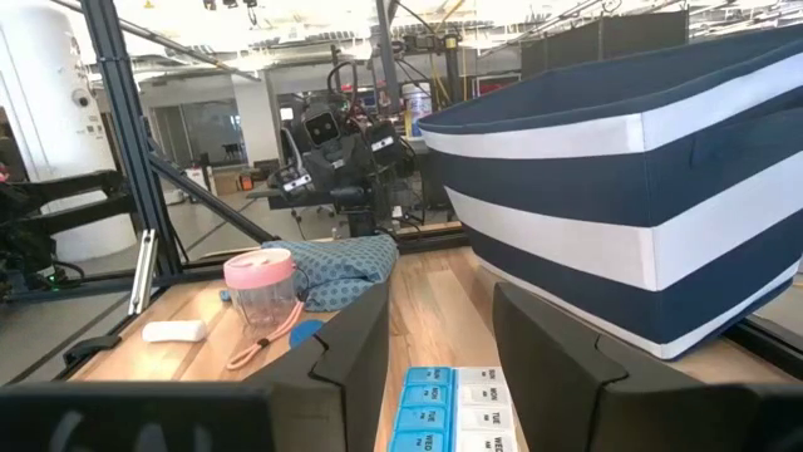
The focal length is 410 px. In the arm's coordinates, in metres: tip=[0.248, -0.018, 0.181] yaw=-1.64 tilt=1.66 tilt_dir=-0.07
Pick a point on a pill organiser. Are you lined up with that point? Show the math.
Pill organiser: at (456, 406)
Spot straight below the gripper: below the image
Gap right in the image ~ 0.020 m
Gap up in the image ~ 0.167 m
Image right, in the arm's axes = (cos(yaw), sin(yaw)) = (cos(-1.64), sin(-1.64)) = (-0.069, -0.998)
Image up, in the arm's axes = (-sin(yaw), cos(yaw)) = (0.998, -0.069)
Move = gap right * image right + gap up * image up = 0.020 * (-0.069, -0.998) + 0.167 * (0.998, -0.069) = (0.165, -0.031) m
New position = tip + move = (0.248, -0.018) + (0.165, -0.031) = (0.413, -0.049) m
Length of the move = sqrt(0.165**2 + (-0.031)**2) = 0.168 m
Lined up (within 0.02 m)? 0.168 >= 0.02, so no
